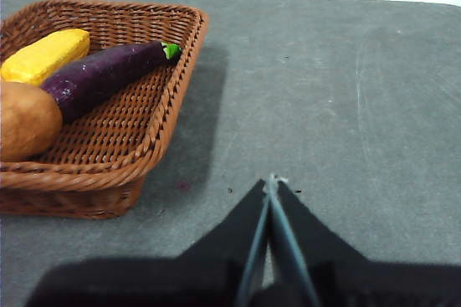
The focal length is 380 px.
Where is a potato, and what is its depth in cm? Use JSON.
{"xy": [25, 120], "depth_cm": 24.6}
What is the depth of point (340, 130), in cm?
36.3
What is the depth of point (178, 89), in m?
0.280
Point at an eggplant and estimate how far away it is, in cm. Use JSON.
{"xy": [105, 76], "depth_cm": 32.8}
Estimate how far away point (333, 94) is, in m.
0.417
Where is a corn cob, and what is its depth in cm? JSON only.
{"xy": [44, 55], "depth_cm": 33.1}
